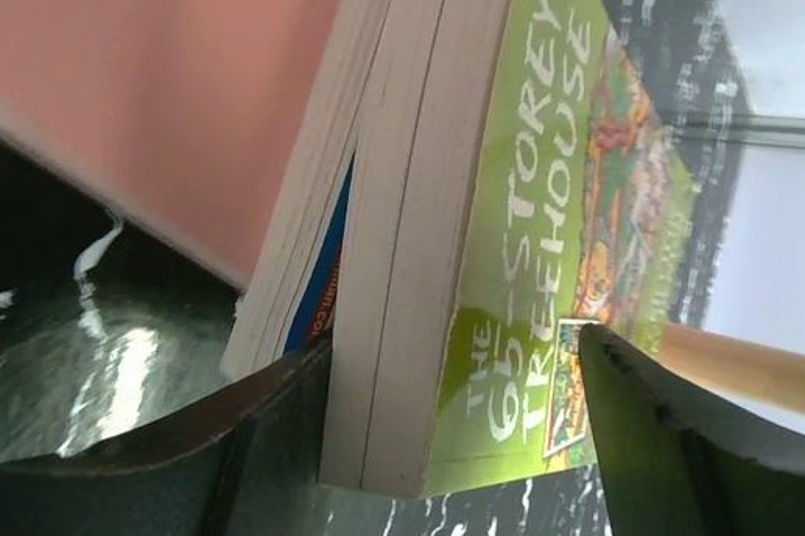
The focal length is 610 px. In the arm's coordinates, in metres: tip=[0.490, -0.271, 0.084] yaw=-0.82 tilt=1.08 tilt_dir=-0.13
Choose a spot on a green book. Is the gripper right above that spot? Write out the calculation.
Green book: pixel (553, 190)
Where the gripper would land: (468, 336)
Error right in the image ~ 0.020 m
Error up in the image ~ 0.035 m
Image right, in the arm's axes = (cos(yaw), sin(yaw)) = (cos(-0.82), sin(-0.82)) = (0.682, -0.731)
Image up, in the arm's axes = (-sin(yaw), cos(yaw)) = (0.731, 0.682)
Move = error right * image right + error up * image up = 0.020 * (0.682, -0.731) + 0.035 * (0.731, 0.682) = (0.039, 0.009) m
Target = tip + move = (0.490, -0.271) + (0.039, 0.009) = (0.529, -0.262) m
Length of the move = sqrt(0.039**2 + 0.009**2) = 0.040 m
Lined up (within 0.02 m)? 0.040 >= 0.02, so no
